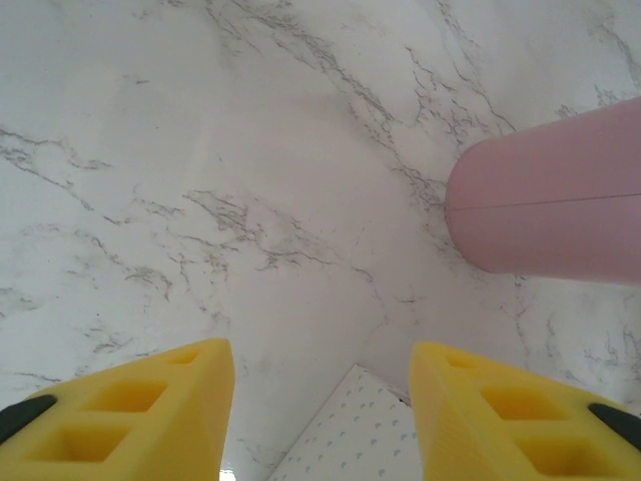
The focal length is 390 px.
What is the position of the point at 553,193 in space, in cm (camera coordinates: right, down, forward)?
(12.7, -2.5, 20.9)

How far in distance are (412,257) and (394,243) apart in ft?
0.06

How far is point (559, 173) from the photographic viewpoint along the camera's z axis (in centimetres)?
20.7

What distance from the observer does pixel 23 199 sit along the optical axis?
7.75 inches

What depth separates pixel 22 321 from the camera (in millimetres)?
197

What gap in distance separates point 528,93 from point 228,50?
0.24 meters

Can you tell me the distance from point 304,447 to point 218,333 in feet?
0.29

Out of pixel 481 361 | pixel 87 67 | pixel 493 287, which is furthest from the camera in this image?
pixel 493 287

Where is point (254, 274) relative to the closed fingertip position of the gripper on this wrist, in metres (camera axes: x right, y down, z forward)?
(-0.040, -0.009, 0.145)

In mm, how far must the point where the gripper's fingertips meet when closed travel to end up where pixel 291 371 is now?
164

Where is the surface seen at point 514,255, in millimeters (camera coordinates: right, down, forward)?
(128, 10, 254)

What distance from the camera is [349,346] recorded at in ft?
0.86

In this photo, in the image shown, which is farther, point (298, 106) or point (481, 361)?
point (298, 106)

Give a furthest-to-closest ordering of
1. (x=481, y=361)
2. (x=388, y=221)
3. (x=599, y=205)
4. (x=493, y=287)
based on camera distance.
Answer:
(x=493, y=287) > (x=388, y=221) > (x=599, y=205) > (x=481, y=361)

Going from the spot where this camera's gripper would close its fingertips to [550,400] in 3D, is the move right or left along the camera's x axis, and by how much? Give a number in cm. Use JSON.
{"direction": "right", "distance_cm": 3.8}

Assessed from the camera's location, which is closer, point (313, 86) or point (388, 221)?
point (313, 86)

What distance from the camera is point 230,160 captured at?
0.766ft

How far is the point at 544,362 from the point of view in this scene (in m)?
0.33

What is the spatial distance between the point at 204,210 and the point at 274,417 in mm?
136

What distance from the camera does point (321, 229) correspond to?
0.836ft

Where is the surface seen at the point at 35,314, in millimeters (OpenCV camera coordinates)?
(-146, 38, 199)

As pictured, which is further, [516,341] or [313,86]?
[516,341]

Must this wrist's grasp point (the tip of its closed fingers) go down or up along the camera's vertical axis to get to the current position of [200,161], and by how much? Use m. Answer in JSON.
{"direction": "up", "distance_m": 0.075}

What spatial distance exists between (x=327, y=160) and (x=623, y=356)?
1.128 feet

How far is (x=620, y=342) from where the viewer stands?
1.193 ft

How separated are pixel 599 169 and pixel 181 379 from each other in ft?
0.68

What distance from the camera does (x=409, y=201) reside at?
0.914 feet
